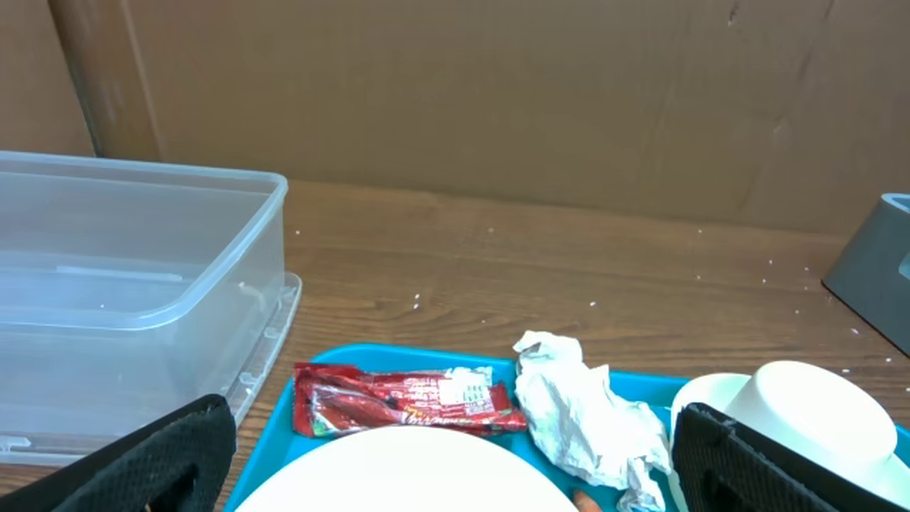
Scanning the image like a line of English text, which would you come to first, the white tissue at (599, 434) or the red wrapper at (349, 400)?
The red wrapper.
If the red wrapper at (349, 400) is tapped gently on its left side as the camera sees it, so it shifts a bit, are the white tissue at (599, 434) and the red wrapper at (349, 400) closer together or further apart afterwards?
Closer together.
